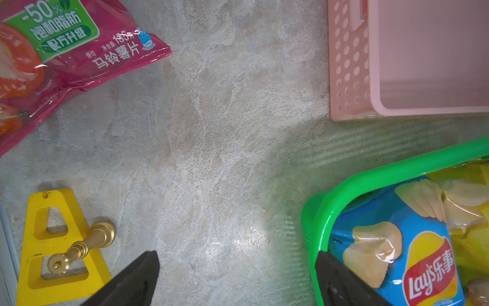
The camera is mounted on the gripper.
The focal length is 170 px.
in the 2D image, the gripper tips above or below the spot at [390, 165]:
below
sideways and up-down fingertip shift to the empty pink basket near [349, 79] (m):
0.127 right and 0.075 up
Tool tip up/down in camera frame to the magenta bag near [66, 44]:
up
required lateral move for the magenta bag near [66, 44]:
left
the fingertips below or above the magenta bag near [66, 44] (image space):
below
